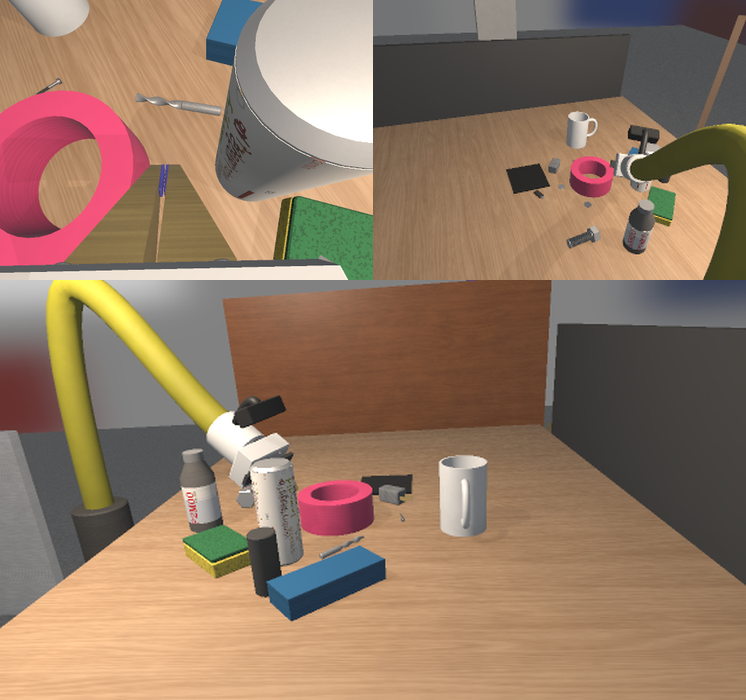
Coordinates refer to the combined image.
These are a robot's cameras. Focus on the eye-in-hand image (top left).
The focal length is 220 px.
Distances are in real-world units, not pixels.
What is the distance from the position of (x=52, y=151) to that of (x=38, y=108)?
4.8 cm

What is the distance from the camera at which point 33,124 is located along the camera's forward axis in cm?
15.3

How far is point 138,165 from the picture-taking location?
14.7cm

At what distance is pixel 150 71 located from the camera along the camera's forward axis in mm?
212

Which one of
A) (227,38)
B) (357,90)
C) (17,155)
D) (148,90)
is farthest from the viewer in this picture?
(148,90)

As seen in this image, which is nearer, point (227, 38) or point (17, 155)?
point (17, 155)

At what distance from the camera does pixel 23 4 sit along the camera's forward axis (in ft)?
0.66

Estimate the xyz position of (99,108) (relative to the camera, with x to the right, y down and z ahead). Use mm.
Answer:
(-59, -21, 149)

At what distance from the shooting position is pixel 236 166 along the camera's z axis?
94mm

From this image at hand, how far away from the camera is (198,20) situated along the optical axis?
228mm

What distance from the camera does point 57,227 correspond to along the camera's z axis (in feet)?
0.56

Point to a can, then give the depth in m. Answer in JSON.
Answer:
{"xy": [298, 99], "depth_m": 0.046}

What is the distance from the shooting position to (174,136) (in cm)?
18.9

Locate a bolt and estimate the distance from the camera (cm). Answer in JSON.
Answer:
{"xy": [50, 86], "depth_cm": 21.2}

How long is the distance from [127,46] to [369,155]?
0.747 ft

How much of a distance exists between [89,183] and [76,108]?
0.216 ft

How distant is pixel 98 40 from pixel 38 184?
0.15 m

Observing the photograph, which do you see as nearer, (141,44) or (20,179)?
(20,179)

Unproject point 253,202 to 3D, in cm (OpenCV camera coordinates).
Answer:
(5.1, 4.7, 16.7)
